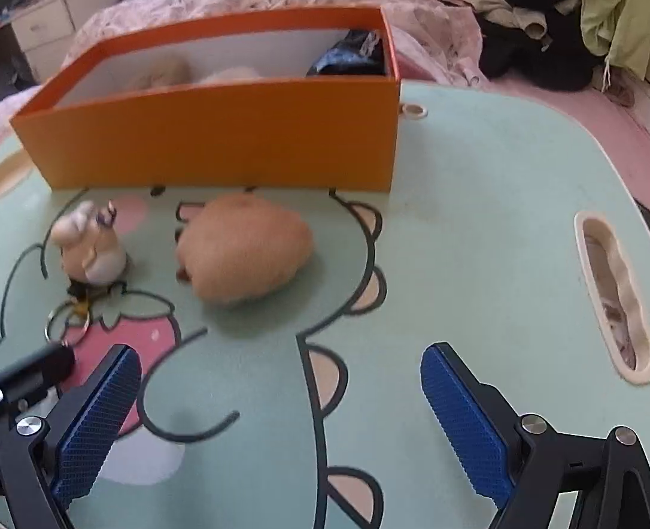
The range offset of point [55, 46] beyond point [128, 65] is 72.5 cm.
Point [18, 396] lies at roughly 10.0 cm from the camera.
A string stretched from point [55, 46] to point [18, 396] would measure 157.9 cm.
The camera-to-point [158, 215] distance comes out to 20.0 cm.
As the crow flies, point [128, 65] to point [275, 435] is 30.8 cm.
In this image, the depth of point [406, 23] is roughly 63.7 cm.
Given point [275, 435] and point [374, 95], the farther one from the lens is point [374, 95].
